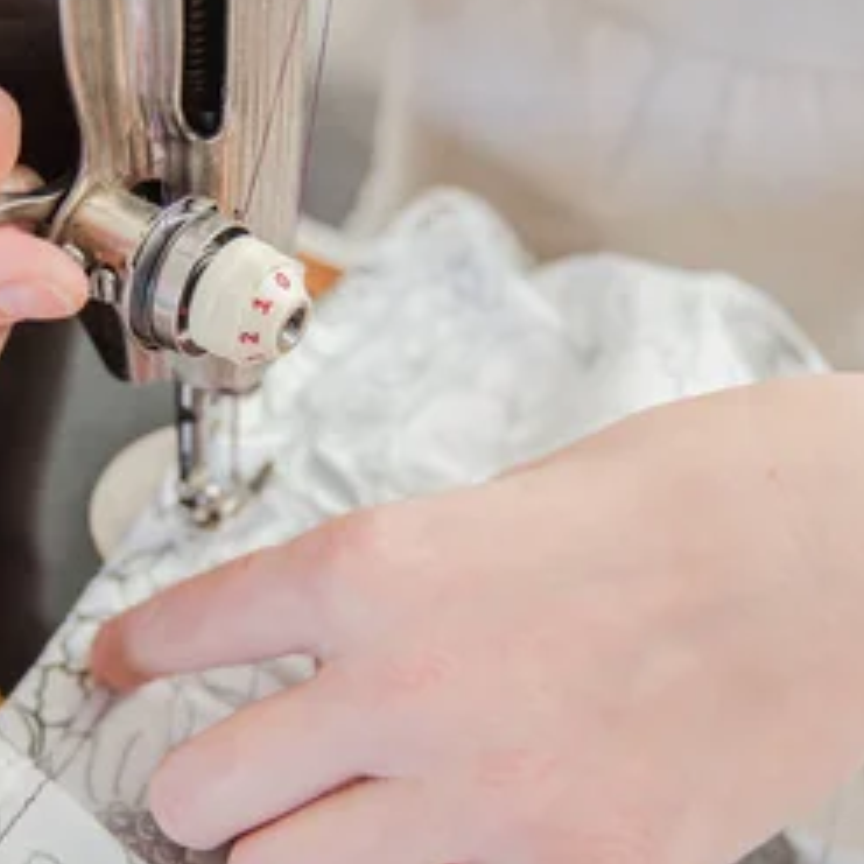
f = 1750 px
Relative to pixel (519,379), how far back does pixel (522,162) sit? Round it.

16cm.

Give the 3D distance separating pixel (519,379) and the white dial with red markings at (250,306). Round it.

15cm.

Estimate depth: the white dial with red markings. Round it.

31cm.

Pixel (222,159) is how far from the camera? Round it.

33cm.

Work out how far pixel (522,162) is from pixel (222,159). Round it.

28cm.

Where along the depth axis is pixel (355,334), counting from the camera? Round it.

46cm.

